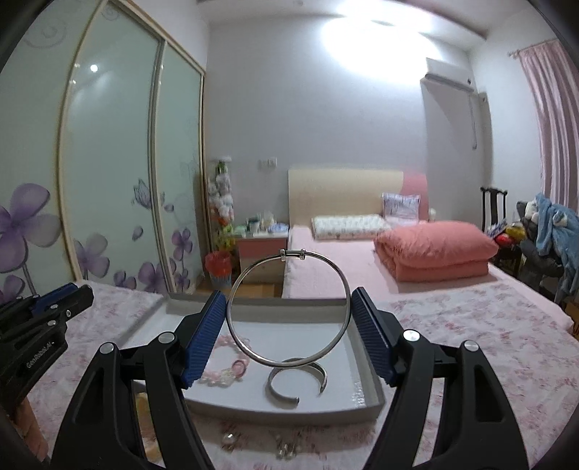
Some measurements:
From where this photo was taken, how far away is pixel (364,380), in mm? 204 millimeters
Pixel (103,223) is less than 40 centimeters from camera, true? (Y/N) N
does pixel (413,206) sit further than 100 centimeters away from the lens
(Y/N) Y
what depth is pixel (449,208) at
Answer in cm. 211 centimeters
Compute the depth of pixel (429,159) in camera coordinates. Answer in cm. 201 centimeters
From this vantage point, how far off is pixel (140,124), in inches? 44 inches
